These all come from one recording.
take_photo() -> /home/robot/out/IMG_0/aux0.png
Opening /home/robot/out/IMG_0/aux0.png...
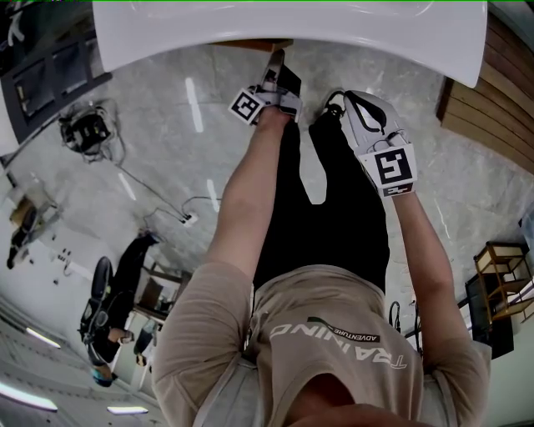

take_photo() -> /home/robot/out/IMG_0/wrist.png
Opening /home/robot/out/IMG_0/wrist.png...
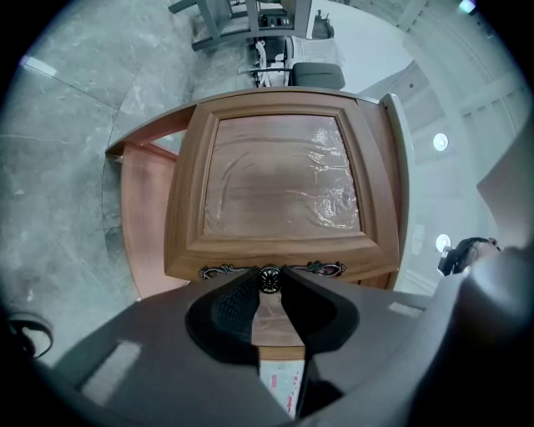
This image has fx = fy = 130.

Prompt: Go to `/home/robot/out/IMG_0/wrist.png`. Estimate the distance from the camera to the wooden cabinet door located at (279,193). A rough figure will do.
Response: 5 inches

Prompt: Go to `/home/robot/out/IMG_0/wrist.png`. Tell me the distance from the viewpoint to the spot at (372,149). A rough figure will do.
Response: 5 inches

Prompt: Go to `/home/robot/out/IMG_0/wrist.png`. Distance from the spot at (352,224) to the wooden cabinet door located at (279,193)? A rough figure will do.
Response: 3 inches

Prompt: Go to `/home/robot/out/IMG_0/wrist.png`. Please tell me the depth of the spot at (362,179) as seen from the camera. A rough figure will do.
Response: 5 inches

